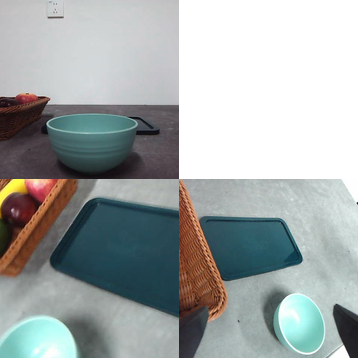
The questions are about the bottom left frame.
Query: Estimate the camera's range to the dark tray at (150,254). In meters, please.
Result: It's about 0.406 meters away.
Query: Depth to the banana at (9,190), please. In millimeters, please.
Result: Looks like 539 millimeters.
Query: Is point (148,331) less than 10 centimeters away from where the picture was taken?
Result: no
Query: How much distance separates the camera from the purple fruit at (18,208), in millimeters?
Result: That's 488 millimeters.
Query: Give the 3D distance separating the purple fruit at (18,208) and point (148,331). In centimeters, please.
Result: I'd say 30.8 centimeters.
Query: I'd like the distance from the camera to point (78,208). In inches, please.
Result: The camera is 20.5 inches from point (78,208).
